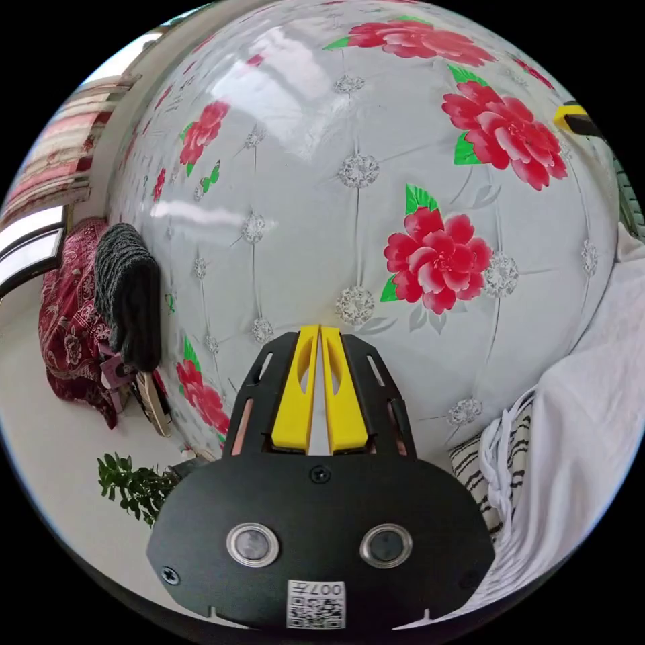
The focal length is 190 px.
Q: If I'm looking through this camera, how far away is point column 331, row 252?
A: 15.9 cm.
Q: Depth reading at the floral bed seen at column 376, row 222?
A: 13.6 cm.
Q: Work out whether point column 355, row 217 or point column 224, row 307 is the more distant one.
A: Point column 224, row 307.
Q: what is distance of point column 207, row 359 to the camera
A: 30.3 cm.
Q: What distance separates point column 406, row 281 from the camera?
A: 14.0 cm.
Q: Distance of point column 315, row 291 from camera < 30 cm? (Y/N)
A: Y.
Q: What distance separates point column 451, row 240 from the floral bed seen at column 376, row 222?
A: 6.1 cm.
